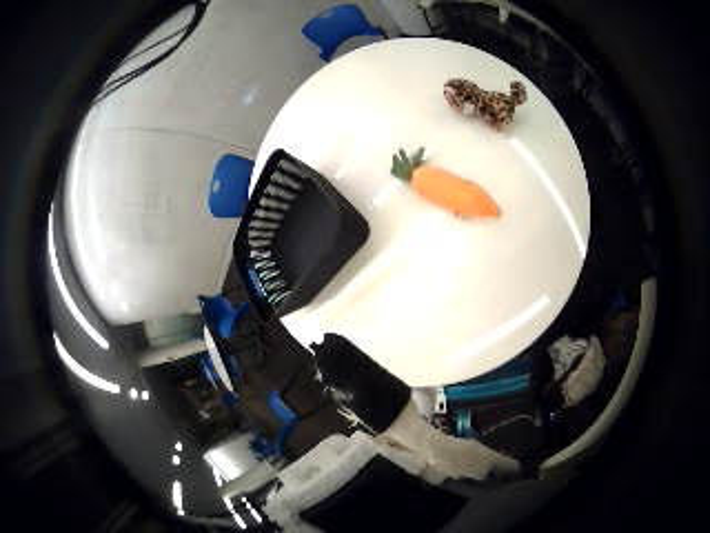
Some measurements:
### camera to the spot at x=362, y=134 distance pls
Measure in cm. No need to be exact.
Somewhere near 34 centimeters.

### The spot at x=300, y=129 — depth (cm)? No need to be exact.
About 46 centimeters from the camera.

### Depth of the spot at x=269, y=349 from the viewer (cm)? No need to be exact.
220 centimeters.

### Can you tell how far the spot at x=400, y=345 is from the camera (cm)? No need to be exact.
Estimated at 33 centimeters.

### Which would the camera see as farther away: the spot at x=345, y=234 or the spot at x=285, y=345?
The farther one is the spot at x=285, y=345.

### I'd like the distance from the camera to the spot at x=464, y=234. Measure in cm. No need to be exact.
It's about 26 centimeters away.

